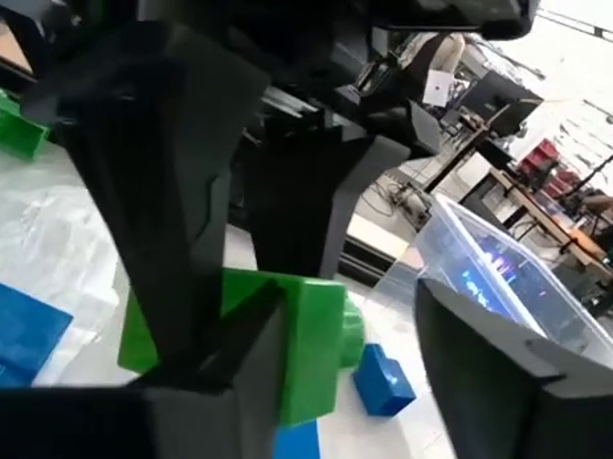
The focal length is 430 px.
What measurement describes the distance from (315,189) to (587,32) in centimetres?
522.3

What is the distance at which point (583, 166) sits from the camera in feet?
12.41

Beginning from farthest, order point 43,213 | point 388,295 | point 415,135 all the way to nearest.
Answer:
1. point 388,295
2. point 43,213
3. point 415,135

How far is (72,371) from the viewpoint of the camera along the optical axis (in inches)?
9.14

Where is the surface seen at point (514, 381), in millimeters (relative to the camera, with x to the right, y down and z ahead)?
(31, 23, 65)

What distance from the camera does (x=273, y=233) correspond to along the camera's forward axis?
0.14 metres

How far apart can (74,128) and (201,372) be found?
72 mm

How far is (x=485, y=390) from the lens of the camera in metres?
0.07

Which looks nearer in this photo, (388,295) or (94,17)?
(94,17)

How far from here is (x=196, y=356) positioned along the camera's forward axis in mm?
65

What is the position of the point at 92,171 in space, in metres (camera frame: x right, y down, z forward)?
(-0.050, -0.014, 0.099)

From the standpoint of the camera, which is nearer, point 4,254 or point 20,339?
point 20,339

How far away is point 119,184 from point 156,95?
0.074ft

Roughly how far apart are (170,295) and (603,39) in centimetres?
517.9

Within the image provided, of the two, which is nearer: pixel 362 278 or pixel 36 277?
pixel 36 277

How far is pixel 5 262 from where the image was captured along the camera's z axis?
0.845 ft

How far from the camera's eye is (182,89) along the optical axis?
0.282 feet

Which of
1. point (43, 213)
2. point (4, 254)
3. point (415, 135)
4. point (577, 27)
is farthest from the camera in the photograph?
point (577, 27)

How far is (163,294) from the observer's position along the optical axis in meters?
0.10

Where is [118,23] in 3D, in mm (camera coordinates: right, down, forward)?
(-35, -38, 79)

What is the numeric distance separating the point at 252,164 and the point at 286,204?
0.072 ft

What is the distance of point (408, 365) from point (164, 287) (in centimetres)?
40.4

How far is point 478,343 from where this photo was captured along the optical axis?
0.242 ft
